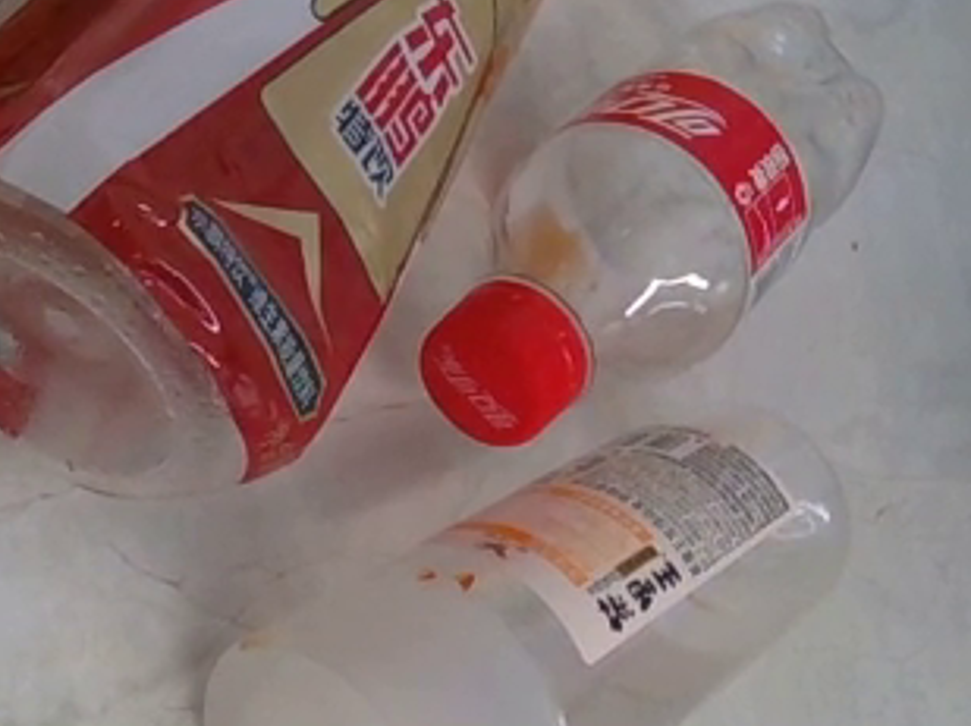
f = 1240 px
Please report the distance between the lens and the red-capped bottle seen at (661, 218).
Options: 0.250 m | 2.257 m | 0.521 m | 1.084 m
0.250 m
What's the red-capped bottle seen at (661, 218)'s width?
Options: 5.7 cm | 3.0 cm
5.7 cm
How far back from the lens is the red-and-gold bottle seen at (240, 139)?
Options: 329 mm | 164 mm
164 mm
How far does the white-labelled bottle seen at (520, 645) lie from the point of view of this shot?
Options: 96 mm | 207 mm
207 mm
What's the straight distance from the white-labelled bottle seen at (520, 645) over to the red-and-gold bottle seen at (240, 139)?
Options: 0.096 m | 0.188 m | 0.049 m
0.096 m
